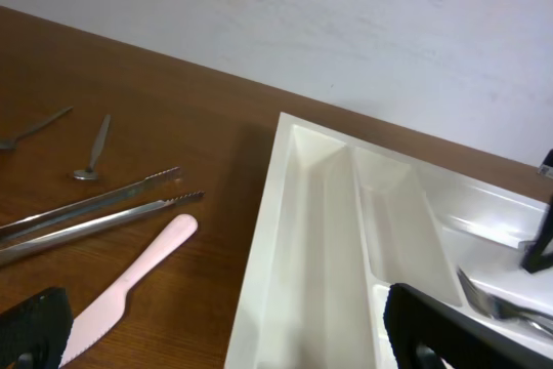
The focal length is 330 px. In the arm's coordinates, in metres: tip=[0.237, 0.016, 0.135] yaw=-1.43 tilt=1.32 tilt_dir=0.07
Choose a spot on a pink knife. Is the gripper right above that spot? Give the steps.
Pink knife: pixel (96, 321)
Spot straight below the gripper: below the picture
Gap right in the picture ≈ -0.053 m
Gap up in the picture ≈ 0.058 m
Picture right, in the arm's axes = (cos(yaw), sin(yaw)) = (cos(-1.43), sin(-1.43)) = (0.140, -0.990)
Picture up, in the arm's axes = (-sin(yaw), cos(yaw)) = (0.990, 0.140)
Move = gap right × picture right + gap up × picture up = -0.053 × (0.140, -0.990) + 0.058 × (0.990, 0.140) = (0.050, 0.061) m
Target = tip + move = (0.237, 0.016) + (0.050, 0.061) = (0.287, 0.077) m
Distance to move = √(0.050² + 0.061²) = 0.079 m
Lined up (within 0.02 m)? 0.079 ≥ 0.02, so no
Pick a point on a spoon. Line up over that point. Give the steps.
Spoon: pixel (5, 144)
Spot straight below the gripper: below the picture
Gap right in the picture ≈ -0.191 m
Gap up in the picture ≈ 0.223 m
Picture right, in the arm's axes = (cos(yaw), sin(yaw)) = (cos(-1.43), sin(-1.43)) = (0.140, -0.990)
Picture up, in the arm's axes = (-sin(yaw), cos(yaw)) = (0.990, 0.140)
Move = gap right × picture right + gap up × picture up = -0.191 × (0.140, -0.990) + 0.223 × (0.990, 0.140) = (0.194, 0.220) m
Target = tip + move = (0.237, 0.016) + (0.194, 0.220) = (0.431, 0.236) m
Distance to move = √(0.194² + 0.220²) = 0.293 m
Lined up to begin with (within 0.02 m)? 0.293 ≥ 0.02, so no
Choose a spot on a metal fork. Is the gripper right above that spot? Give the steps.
Metal fork: pixel (487, 303)
Spot straight below the gripper: below the picture
Gap right in the picture ≈ 0.305 m
Gap up in the picture ≈ 0.122 m
Picture right, in the arm's axes = (cos(yaw), sin(yaw)) = (cos(-1.43), sin(-1.43)) = (0.140, -0.990)
Picture up, in the arm's axes = (-sin(yaw), cos(yaw)) = (0.990, 0.140)
Move = gap right × picture right + gap up × picture up = 0.305 × (0.140, -0.990) + 0.122 × (0.990, 0.140) = (0.163, -0.285) m
Target = tip + move = (0.237, 0.016) + (0.163, -0.285) = (0.400, -0.269) m
Distance to move = √(0.163² + (-0.285)²) = 0.328 m
Lined up (within 0.02 m)? 0.328 ≥ 0.02, so no
